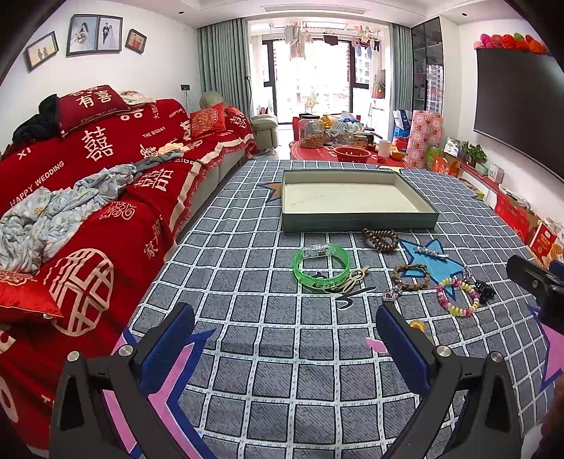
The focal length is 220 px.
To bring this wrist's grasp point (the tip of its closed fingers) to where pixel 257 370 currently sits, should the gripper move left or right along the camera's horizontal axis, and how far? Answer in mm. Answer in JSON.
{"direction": "left", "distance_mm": 25}

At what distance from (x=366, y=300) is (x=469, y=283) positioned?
178 mm

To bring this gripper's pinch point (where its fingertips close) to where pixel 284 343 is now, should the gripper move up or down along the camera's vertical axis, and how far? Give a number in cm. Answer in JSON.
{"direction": "down", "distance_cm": 6.7}

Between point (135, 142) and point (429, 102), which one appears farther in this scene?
point (429, 102)

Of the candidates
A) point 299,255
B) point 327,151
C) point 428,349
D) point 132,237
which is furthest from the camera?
point 327,151

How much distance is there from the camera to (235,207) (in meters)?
0.43

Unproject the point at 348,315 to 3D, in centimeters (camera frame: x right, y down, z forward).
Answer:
(7.0, 8.1, 22.3)

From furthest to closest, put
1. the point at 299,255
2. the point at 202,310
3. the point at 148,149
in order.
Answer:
the point at 148,149 > the point at 299,255 > the point at 202,310

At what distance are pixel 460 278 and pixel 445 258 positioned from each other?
0.04 m

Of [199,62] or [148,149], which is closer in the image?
[148,149]

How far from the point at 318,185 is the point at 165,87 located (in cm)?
263.7

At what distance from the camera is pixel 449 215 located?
1.261ft

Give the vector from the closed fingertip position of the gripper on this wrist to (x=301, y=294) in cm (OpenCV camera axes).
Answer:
(2.1, 2.8, 12.1)

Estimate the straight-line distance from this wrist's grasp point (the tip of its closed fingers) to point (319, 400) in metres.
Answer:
0.11

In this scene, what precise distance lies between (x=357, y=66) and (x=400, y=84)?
1.70 metres

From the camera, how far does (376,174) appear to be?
0.49 metres

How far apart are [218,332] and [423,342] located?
0.20 meters

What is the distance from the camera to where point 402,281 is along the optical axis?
0.25 meters

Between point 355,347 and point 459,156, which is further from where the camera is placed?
point 459,156

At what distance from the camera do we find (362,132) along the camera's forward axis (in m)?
1.32

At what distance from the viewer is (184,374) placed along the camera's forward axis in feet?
0.56

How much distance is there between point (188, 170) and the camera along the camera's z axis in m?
1.11

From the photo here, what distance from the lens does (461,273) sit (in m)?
0.25

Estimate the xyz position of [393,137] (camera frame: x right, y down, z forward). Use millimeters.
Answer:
(1609, -1536, 2662)

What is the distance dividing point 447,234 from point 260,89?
14.760 feet

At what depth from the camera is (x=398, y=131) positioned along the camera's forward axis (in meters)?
2.69

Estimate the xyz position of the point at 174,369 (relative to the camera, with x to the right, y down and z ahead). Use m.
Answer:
(-0.112, 0.130, 0.173)
